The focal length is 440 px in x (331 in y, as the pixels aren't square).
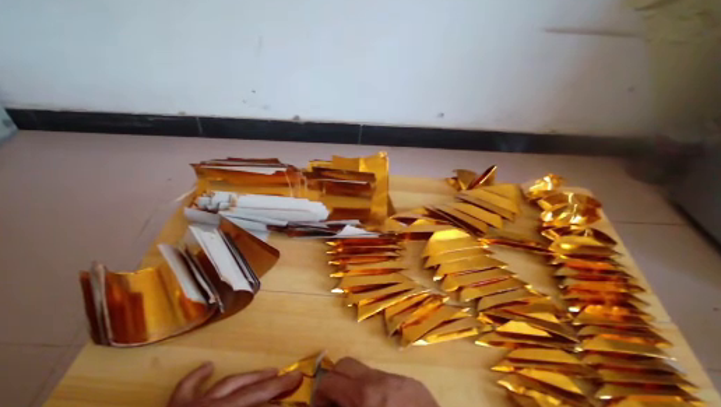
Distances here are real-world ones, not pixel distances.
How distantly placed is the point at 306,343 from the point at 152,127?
1.556 metres

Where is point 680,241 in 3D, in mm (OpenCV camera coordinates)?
(986, 154, 1398)

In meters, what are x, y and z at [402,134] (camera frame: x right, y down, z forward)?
(0.160, -0.358, 1.738)

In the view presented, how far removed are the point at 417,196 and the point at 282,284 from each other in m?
0.264

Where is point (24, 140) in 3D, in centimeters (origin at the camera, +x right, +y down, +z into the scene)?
(-129.2, -32.3, 164.3)

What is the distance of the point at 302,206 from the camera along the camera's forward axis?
515 millimetres

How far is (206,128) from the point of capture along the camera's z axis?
1.718 metres

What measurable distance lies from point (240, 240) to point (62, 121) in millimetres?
1569

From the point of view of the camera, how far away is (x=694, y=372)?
434 mm

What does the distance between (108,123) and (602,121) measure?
6.131 ft

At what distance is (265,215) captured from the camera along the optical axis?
0.513 meters

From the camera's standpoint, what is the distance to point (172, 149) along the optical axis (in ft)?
6.363

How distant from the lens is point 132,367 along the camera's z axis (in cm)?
39.6

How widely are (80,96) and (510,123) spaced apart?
156.5cm

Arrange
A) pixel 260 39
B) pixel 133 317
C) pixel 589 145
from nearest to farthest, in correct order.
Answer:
pixel 133 317 → pixel 260 39 → pixel 589 145

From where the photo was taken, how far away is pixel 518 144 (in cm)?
188.3

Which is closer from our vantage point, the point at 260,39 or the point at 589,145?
the point at 260,39

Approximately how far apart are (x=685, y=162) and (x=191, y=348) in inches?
68.73

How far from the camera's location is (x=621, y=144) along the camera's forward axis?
1759 millimetres

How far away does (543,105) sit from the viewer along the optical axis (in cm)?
161.0

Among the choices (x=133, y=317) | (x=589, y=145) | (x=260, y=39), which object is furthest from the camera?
(x=589, y=145)

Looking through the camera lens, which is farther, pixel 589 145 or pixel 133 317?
pixel 589 145
